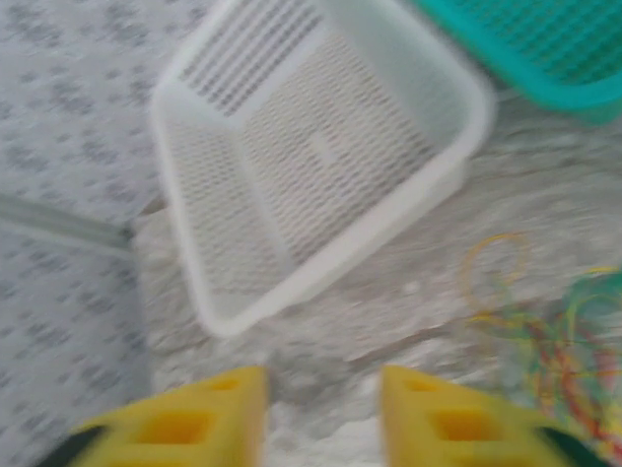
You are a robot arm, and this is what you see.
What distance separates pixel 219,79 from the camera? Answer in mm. Measured from the camera, pixel 219,79 is 493 millimeters away.
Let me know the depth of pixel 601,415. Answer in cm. In camera coordinates, pixel 601,415 has a depth of 23.8 centimeters.
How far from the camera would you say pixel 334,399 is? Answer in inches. The estimated depth of pixel 334,399 from the camera is 13.7 inches.
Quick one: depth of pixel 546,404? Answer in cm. Along the camera's viewing axis, pixel 546,404 is 25.5 centimeters out.
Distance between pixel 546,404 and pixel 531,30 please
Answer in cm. The segment joining pixel 546,404 and pixel 531,30 has a length of 29.1 centimeters.
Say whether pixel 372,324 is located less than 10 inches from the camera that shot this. no
